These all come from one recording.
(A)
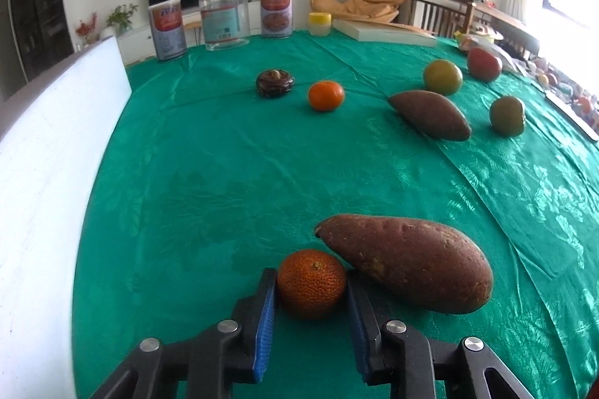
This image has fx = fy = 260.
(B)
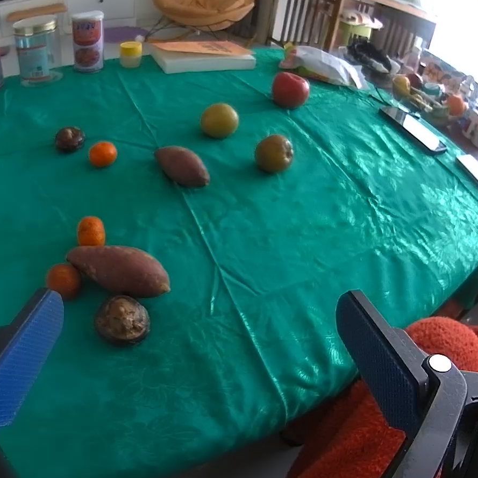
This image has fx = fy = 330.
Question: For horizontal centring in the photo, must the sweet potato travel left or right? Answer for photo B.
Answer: right

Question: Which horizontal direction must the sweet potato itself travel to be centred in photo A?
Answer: left

